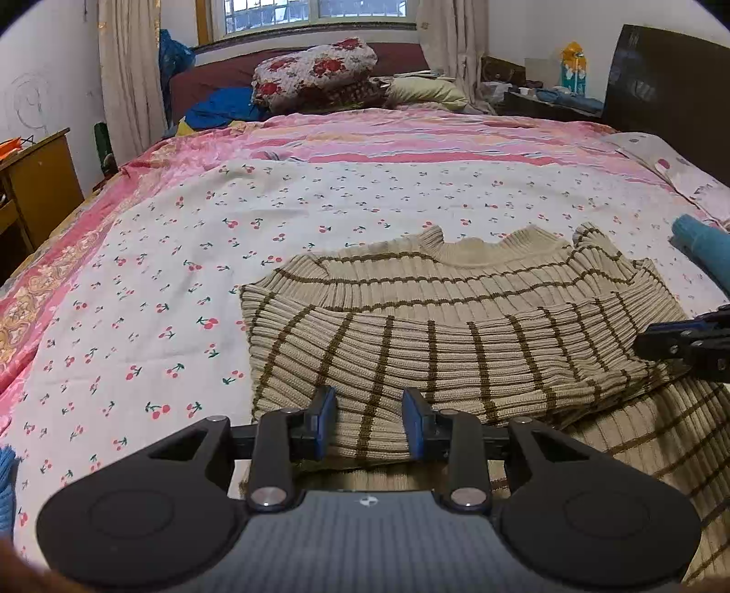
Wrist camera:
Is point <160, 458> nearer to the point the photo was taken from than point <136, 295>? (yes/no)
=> yes
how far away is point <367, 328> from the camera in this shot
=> It's about 7.6in away.
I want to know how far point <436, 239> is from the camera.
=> Point <436, 239> sits about 11.8in away.
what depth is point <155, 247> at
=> Depth: 13.6in.
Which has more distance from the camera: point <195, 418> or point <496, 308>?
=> My answer is point <496, 308>.
